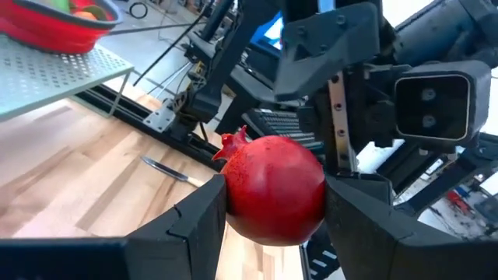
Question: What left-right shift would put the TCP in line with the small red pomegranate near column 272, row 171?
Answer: Left by 0.2cm.

